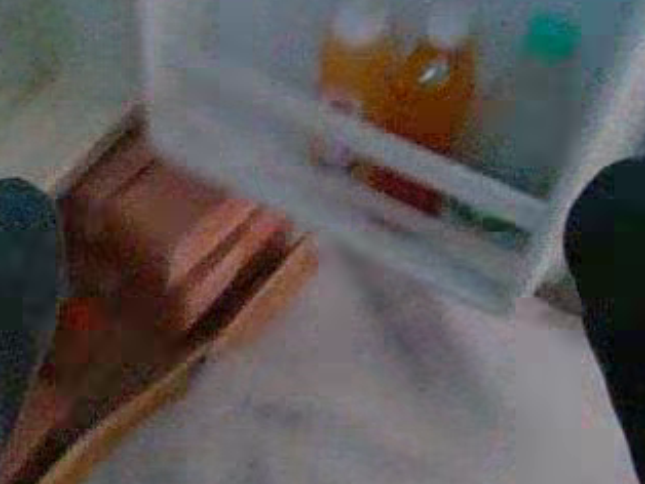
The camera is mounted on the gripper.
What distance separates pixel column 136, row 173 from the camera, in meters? 0.788 m
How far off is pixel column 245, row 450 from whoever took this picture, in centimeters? 84.8 cm
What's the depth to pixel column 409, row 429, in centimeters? 88.7 cm
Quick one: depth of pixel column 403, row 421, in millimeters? 892 mm
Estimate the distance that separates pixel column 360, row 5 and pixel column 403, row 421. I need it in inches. 20.3 in
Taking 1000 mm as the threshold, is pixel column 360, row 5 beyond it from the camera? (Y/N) N
